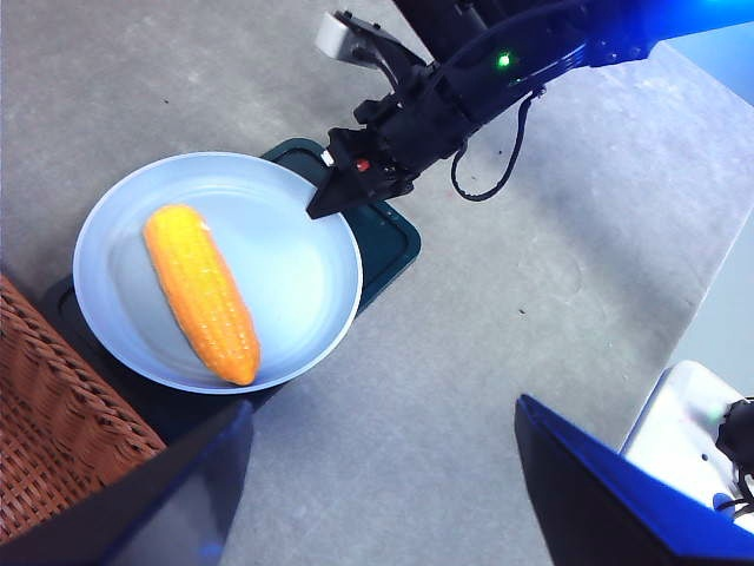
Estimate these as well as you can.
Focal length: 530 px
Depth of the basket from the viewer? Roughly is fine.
Maybe 336 mm.
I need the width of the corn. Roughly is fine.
roughly 48 mm
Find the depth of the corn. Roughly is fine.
Roughly 376 mm from the viewpoint.
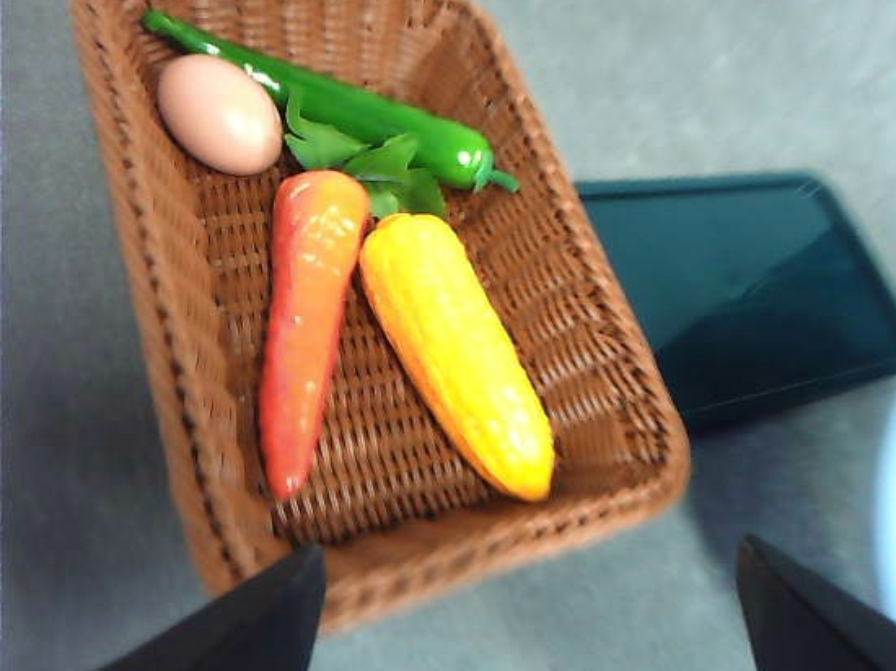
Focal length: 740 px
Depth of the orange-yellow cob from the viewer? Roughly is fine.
Maybe 307 mm.
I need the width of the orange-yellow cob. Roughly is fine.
roughly 46 mm
